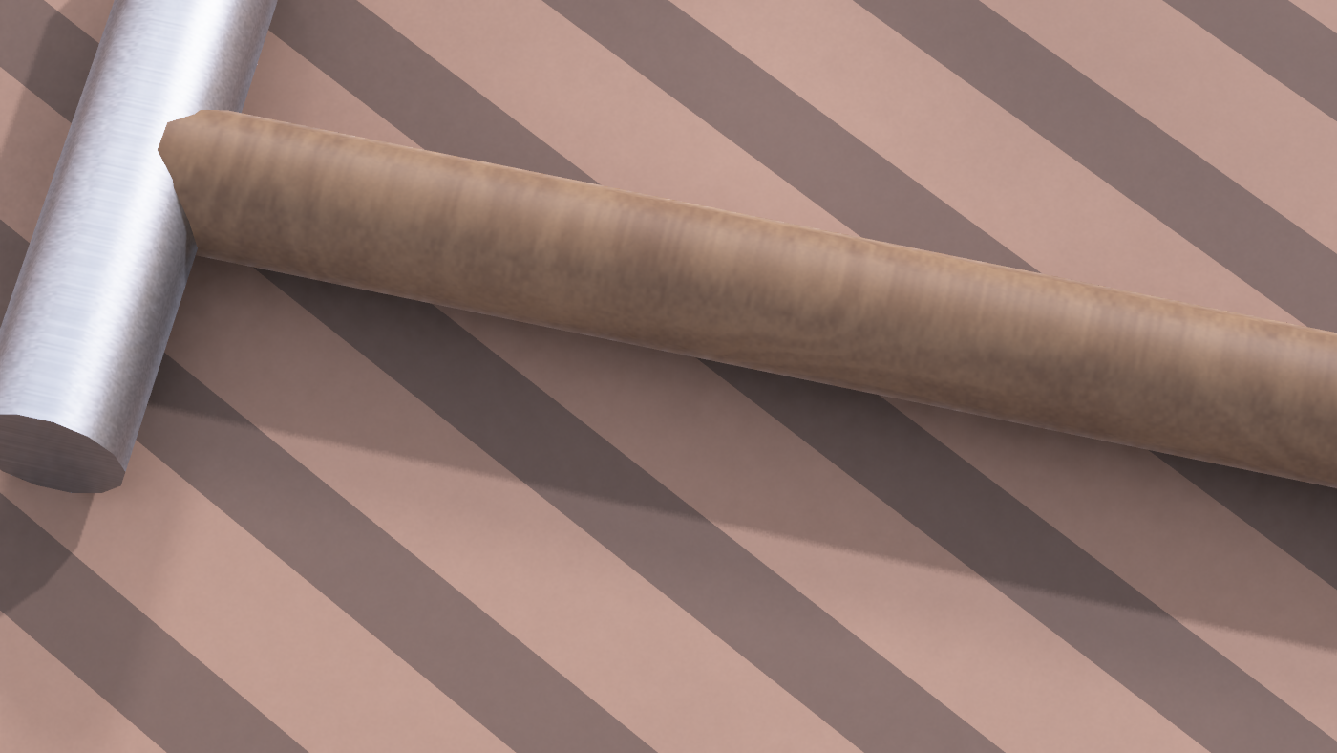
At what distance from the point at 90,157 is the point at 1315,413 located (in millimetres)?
204

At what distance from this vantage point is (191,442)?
602 millimetres

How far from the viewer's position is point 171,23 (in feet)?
1.995

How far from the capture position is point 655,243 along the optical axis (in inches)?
23.28

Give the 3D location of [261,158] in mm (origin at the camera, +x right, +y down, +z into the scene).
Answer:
(-67, -36, 597)

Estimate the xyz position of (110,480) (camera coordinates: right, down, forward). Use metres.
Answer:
(-0.091, 0.017, 0.589)

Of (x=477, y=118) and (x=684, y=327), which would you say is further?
(x=477, y=118)

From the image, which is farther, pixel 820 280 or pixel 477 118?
pixel 477 118

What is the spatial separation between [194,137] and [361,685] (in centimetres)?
9.5

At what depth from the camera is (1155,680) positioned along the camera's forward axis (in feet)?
1.919

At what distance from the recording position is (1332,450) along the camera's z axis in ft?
1.912

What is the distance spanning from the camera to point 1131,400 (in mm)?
585

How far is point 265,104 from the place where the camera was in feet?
2.073

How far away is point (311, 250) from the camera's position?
59.8 centimetres

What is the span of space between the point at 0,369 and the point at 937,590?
156mm

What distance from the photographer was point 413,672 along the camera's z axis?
583 millimetres

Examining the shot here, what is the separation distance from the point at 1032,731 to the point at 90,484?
15.8cm

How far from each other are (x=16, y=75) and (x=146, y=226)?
0.189ft

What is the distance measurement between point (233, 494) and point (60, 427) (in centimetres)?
3.5

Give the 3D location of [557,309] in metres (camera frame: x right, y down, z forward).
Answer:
(-0.018, -0.011, 0.596)

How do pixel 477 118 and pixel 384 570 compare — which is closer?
pixel 384 570
